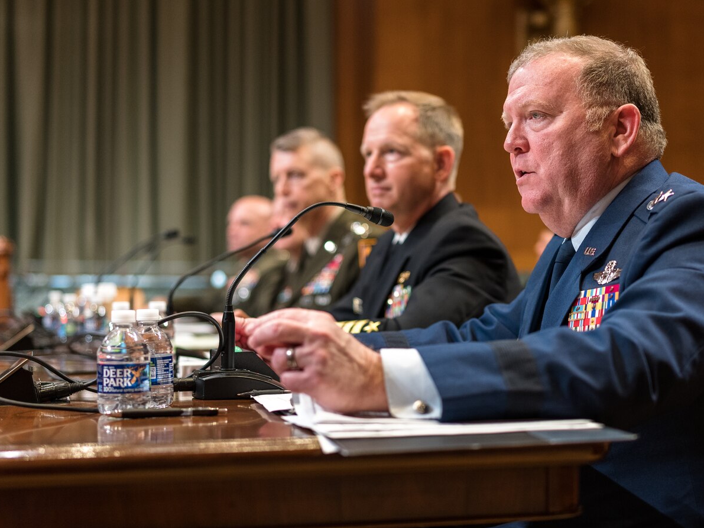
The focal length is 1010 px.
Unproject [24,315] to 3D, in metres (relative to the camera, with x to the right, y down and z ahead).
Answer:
(-1.23, 0.19, 3.81)

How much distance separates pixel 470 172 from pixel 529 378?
5656mm

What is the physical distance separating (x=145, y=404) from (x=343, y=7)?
6034 mm

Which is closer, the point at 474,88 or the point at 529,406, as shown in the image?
the point at 529,406

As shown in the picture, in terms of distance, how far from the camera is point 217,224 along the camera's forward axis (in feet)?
22.5

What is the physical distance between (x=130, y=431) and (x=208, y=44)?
6.02 m

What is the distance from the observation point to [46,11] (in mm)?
6623

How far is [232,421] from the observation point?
1.19 meters

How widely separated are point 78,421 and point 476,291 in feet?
4.56

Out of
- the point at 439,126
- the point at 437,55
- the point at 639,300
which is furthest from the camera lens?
the point at 437,55

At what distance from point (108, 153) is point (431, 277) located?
4.67 meters

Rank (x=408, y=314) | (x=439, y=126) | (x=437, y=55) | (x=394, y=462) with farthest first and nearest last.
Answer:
1. (x=437, y=55)
2. (x=439, y=126)
3. (x=408, y=314)
4. (x=394, y=462)

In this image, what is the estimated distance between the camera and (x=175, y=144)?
6.74m

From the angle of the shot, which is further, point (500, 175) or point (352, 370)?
point (500, 175)

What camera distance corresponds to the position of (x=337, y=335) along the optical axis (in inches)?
42.7

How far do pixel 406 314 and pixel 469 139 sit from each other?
14.6 ft

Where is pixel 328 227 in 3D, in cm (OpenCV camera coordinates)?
(-9, -14, 406)

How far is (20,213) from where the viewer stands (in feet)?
21.7

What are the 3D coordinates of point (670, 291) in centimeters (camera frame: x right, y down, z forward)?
(36, 3, 113)

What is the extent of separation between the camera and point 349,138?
700 centimetres

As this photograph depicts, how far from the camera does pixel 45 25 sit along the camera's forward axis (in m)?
6.62

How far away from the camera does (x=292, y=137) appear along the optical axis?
4286mm
